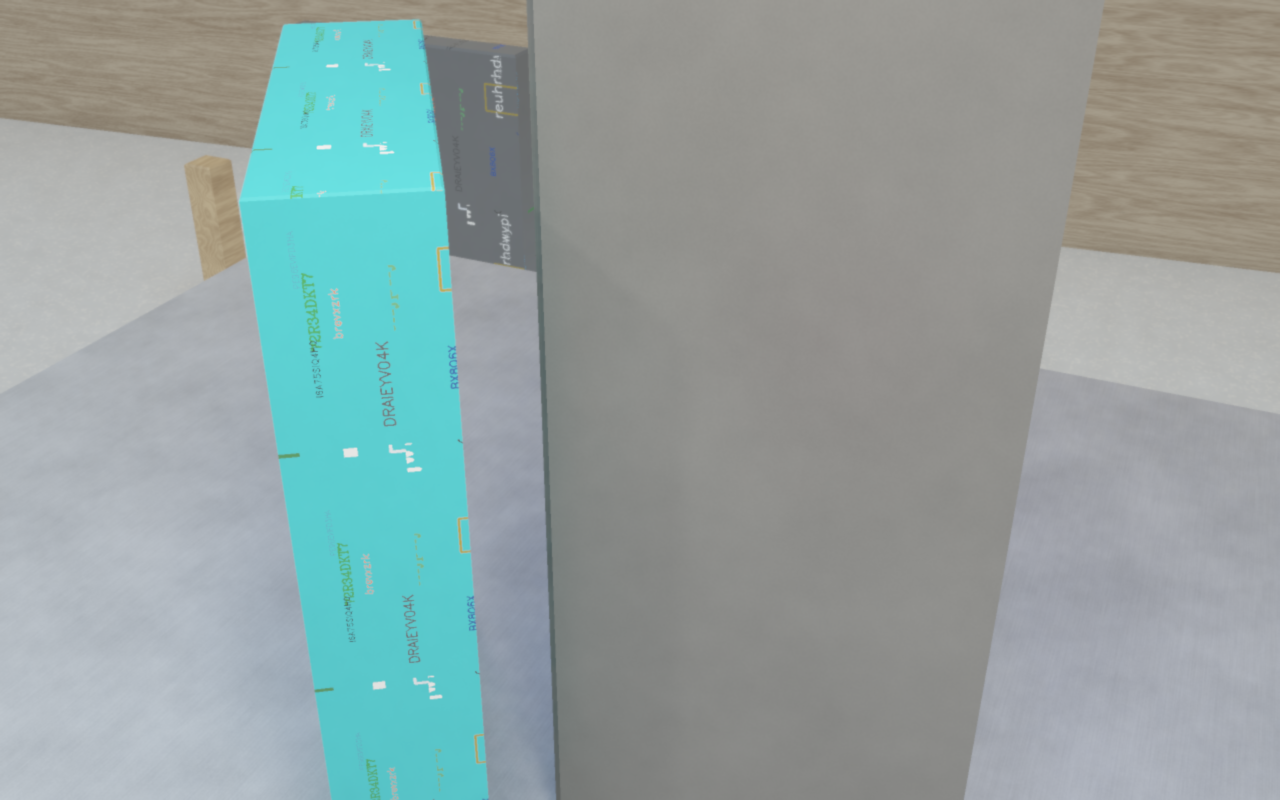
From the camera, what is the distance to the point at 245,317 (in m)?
0.959

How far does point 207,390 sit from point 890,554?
568 millimetres

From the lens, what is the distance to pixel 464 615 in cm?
42.5

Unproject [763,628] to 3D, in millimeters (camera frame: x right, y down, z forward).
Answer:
(44, 81, 462)

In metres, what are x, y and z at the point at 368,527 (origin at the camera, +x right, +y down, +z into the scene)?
(-0.084, 0.039, 0.402)

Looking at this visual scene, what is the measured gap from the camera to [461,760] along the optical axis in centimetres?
45.5

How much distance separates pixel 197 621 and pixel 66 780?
11.0 cm

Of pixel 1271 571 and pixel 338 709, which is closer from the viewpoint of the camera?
pixel 338 709

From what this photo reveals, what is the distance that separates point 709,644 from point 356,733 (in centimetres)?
12.7

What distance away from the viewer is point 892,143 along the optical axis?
368 mm

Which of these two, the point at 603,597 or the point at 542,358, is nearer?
the point at 542,358

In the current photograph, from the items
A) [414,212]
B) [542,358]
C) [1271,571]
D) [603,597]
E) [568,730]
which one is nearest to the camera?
[414,212]

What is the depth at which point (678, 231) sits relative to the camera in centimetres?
39.6

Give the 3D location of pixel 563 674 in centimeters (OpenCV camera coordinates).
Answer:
(-2.9, 10.4, 49.4)

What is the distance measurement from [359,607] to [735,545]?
12.8 cm

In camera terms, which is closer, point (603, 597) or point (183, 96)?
point (603, 597)

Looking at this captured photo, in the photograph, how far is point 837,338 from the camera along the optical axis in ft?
1.317

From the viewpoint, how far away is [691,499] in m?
0.442

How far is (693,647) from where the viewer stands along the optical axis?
473 millimetres

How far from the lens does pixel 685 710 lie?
0.489 meters

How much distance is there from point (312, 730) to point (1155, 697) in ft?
1.279

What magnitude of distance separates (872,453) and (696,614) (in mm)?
94

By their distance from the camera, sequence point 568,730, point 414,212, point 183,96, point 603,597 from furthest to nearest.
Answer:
point 183,96 → point 568,730 → point 603,597 → point 414,212
